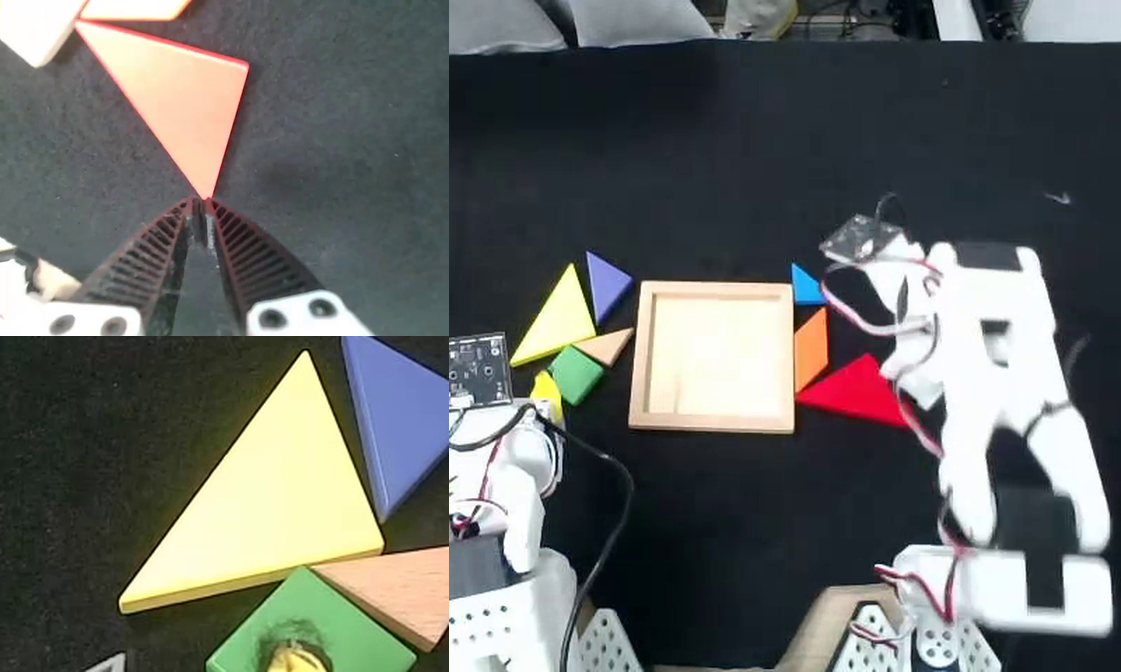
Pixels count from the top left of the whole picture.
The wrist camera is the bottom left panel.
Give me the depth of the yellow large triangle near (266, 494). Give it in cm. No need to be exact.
19 centimeters

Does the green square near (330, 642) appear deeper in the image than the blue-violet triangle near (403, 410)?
Nope

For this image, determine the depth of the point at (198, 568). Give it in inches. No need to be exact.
7 inches

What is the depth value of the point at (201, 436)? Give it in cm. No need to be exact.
21 centimeters

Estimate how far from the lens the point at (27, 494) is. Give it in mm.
200 millimeters

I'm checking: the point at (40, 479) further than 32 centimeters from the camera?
Nope

